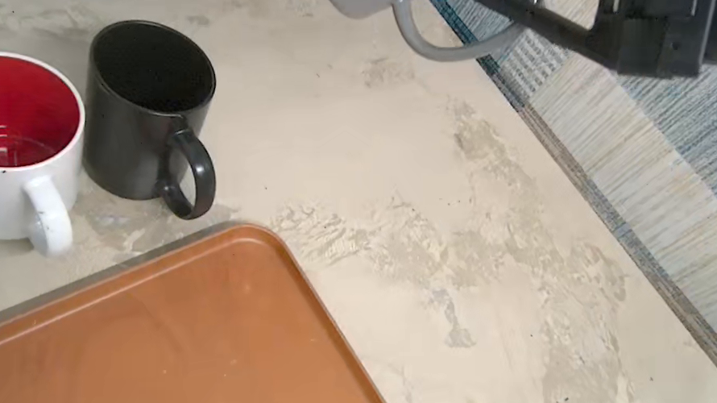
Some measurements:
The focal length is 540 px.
On a centred gripper, which side is a bumper pad against the handle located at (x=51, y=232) least needed, left or right?
[A] right
[B] left
A

Would the black mug get closer to the centre if the camera's view shifted right?
[A] yes
[B] no
B

In which direction, left or right, would the handle travel across the frame if it were taken away from the middle?
[A] right
[B] left
B

Which half of a non-mirrored copy of this photo contains the black mug, right or left?
[A] left
[B] right
A

